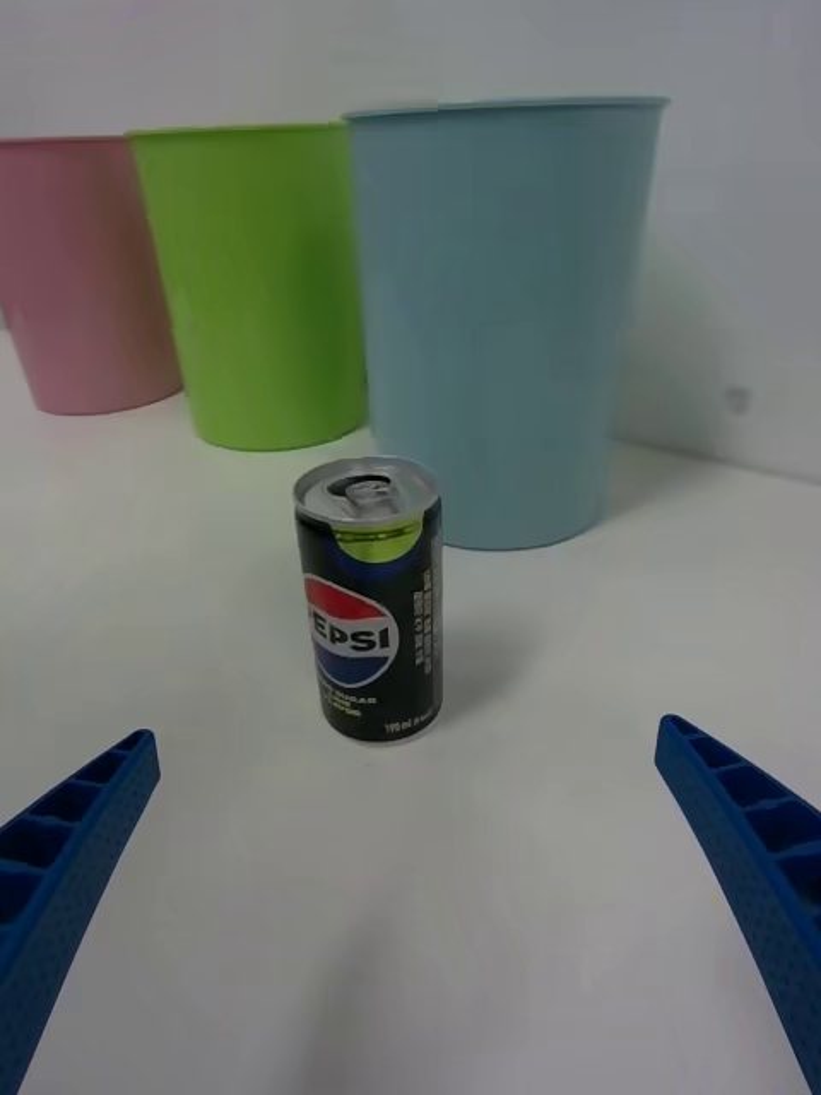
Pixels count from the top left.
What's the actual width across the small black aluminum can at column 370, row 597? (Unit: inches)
2.0 inches wide.
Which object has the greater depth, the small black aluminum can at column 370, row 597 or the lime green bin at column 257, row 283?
The lime green bin, it's more distant.
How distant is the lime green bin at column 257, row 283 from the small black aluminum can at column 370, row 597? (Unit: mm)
About 321 millimeters.
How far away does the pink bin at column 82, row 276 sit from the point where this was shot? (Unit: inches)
About 22.2 inches.
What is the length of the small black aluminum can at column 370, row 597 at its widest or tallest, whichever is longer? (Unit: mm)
Around 112 millimeters long.
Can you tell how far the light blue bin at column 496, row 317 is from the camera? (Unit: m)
I'd say 0.322 meters.
